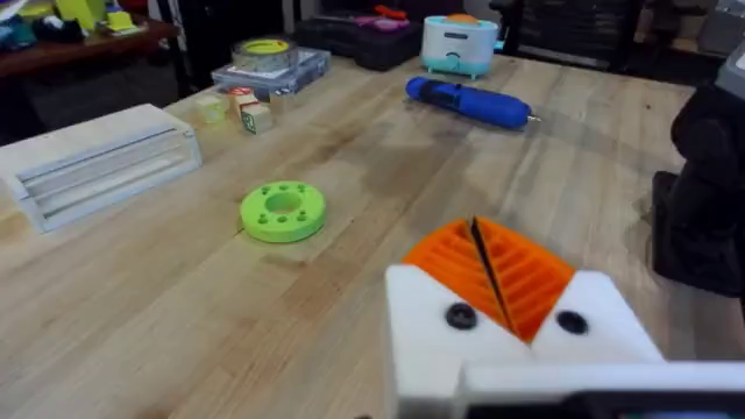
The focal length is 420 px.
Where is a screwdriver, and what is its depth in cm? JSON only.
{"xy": [495, 108], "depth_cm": 61.8}
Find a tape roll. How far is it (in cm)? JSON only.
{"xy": [264, 54], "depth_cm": 69.8}
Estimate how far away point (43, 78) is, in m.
3.063
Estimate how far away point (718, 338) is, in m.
0.342
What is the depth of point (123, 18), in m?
1.383
